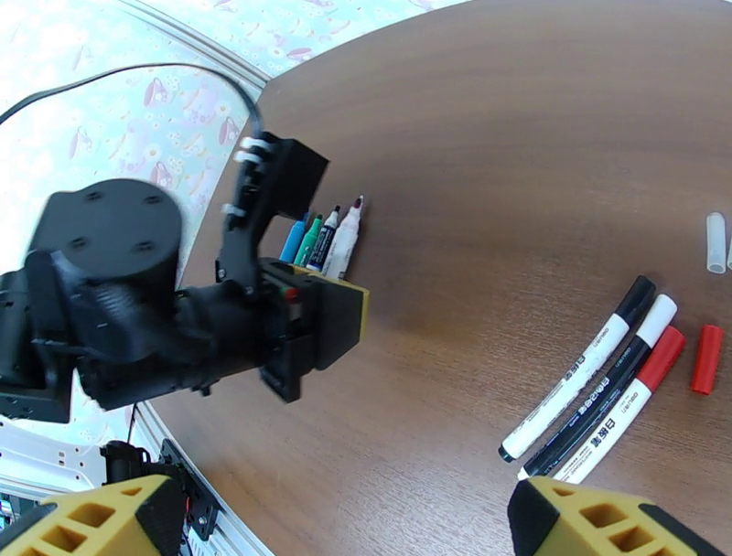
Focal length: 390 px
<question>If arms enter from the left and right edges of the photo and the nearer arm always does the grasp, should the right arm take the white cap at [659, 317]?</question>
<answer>Yes</answer>
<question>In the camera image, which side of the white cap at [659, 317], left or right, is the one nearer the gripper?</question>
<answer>Left</answer>
